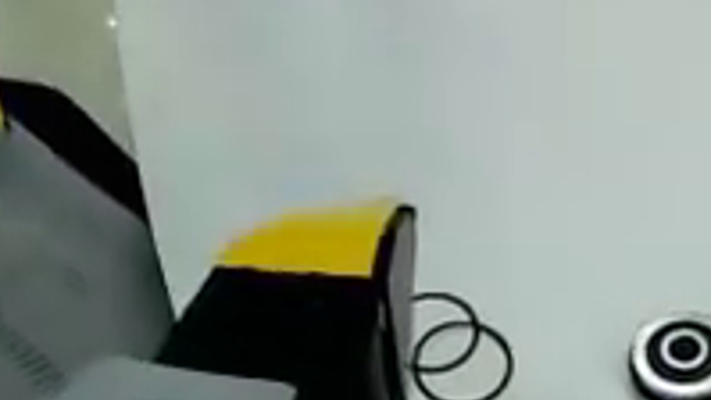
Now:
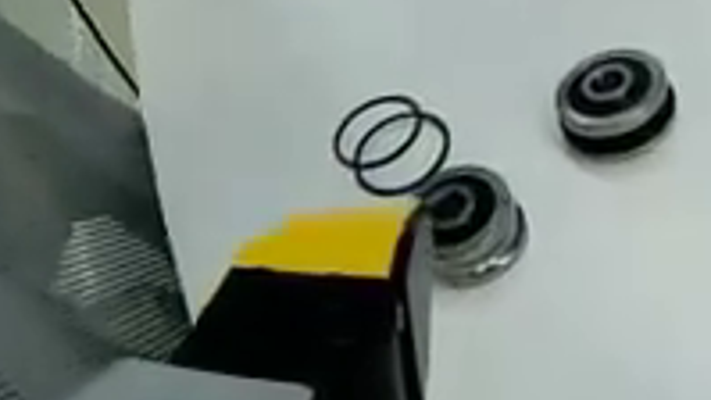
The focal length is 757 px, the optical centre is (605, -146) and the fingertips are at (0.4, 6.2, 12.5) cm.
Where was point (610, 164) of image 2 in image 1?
out of view
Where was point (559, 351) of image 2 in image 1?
out of view
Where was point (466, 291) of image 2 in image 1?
out of view
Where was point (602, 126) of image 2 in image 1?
[678, 391]
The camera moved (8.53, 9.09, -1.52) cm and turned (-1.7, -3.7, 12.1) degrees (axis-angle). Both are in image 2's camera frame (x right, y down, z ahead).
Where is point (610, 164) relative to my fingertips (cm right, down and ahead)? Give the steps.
Same point in image 1: out of view, so can't triangulate
Estimated depth ~ 25.4 cm
Right of the camera ~ 0.2 cm
Down from the camera ~ 11.1 cm
From the fingertips = (right, down, depth) - fingertips = (0.2, 11.1, 25.4) - (0.4, 6.2, 12.5) = (-0.2, 4.9, 12.9) cm
Between the fingers? no
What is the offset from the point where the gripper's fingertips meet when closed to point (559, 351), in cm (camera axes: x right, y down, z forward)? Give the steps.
Same point in image 1: out of view, so can't triangulate
Estimated depth ~ 18.8 cm
Right of the camera ~ -1.4 cm
Down from the camera ~ 14.7 cm
From the fingertips = (right, down, depth) - fingertips = (-1.4, 14.7, 18.8) - (0.4, 6.2, 12.5) = (-1.8, 8.5, 6.3) cm
Between the fingers? no
